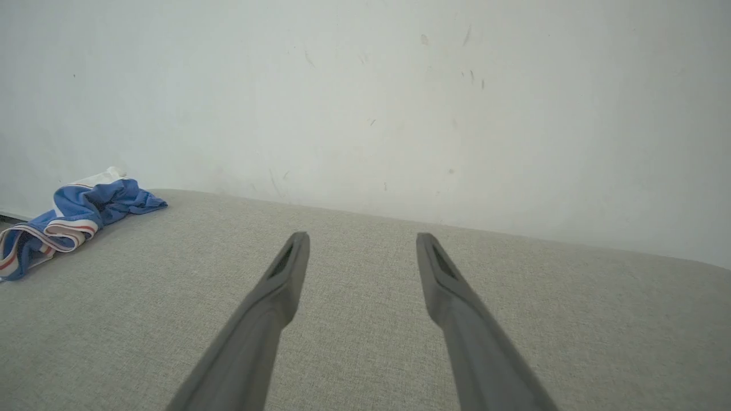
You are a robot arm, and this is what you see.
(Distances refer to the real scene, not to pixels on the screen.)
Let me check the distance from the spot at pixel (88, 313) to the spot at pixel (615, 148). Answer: ~71.9 cm.
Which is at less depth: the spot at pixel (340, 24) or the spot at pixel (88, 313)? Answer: The spot at pixel (88, 313).
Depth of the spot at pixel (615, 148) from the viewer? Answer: ~43.2 cm.
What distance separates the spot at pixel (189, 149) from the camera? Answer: ~68.5 cm.
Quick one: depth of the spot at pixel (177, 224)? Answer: ~42.1 cm.
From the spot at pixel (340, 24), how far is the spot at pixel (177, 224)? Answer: ~40.9 cm.
